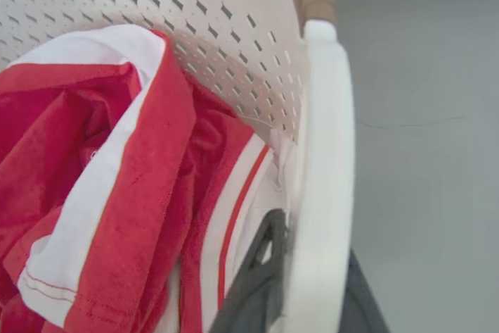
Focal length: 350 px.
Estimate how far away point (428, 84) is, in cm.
22.4
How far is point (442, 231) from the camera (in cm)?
20.4
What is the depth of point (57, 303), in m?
0.144
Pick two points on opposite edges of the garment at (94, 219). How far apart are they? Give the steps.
True size ≈ 15.9 cm
Edges: (0, 320), (213, 94)
Apparent size = √((213 − 0)² + (320 − 94)²) = 311 px
